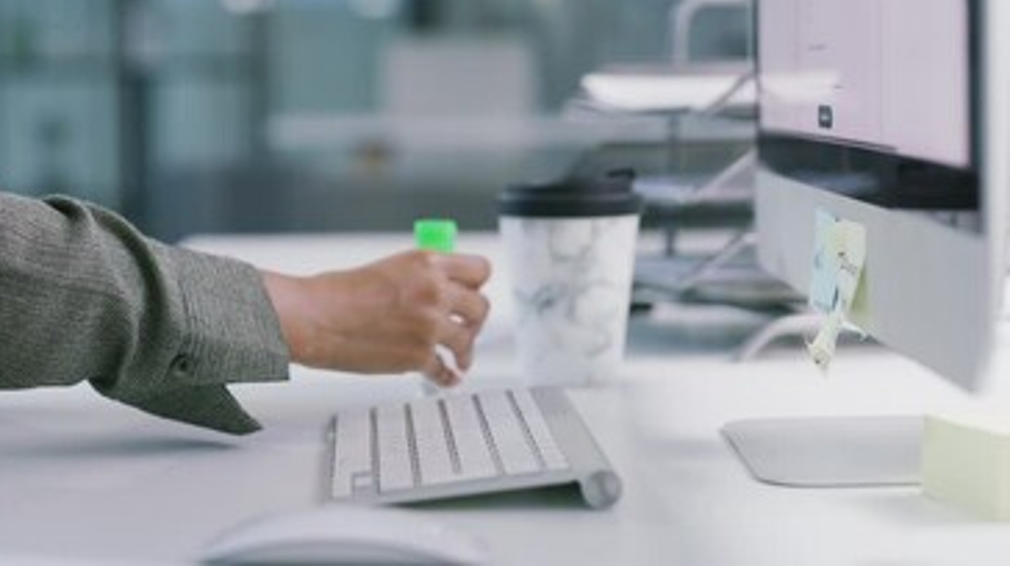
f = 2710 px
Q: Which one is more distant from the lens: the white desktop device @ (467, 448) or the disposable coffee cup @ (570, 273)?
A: the disposable coffee cup
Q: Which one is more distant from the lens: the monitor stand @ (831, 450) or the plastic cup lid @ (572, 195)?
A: the plastic cup lid
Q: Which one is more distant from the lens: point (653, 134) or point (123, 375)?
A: point (653, 134)
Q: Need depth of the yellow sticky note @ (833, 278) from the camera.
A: approx. 140cm
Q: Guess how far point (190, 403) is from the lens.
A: approx. 145cm
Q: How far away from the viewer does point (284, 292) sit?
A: approx. 148cm
